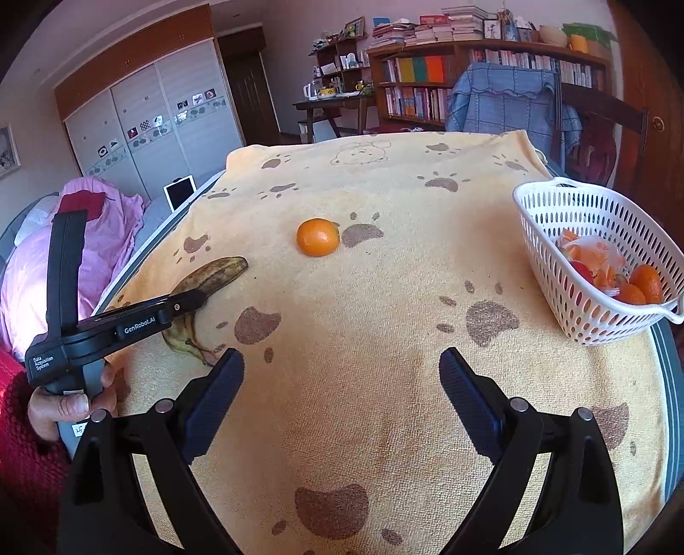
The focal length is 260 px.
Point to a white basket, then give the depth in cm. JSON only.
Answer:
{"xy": [555, 188], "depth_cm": 17.8}

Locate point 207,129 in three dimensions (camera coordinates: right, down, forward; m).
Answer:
(-1.724, -1.975, 2.735)

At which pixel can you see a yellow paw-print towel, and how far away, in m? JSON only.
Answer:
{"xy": [384, 299], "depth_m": 0.212}

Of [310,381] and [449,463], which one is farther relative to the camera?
[310,381]

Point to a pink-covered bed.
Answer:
[107, 239]

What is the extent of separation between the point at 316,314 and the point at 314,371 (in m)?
0.051

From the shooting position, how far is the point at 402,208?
29.6 cm

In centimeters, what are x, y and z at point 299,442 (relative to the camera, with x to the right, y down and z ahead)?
(-2.5, 10.1, 13.9)

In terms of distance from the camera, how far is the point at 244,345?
20.2cm

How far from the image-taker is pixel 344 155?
44.5cm

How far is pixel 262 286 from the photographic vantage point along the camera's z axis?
0.813 feet

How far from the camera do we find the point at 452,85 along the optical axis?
3.567 feet

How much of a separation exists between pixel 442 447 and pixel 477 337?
0.273ft

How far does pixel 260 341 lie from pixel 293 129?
15.781ft

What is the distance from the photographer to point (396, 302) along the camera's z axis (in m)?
0.207

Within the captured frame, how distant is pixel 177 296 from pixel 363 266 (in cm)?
16.8

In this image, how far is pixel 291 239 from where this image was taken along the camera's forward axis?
292mm

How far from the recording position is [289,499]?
0.367 ft

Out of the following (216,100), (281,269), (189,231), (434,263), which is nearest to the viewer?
(434,263)

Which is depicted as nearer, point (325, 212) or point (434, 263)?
point (434, 263)
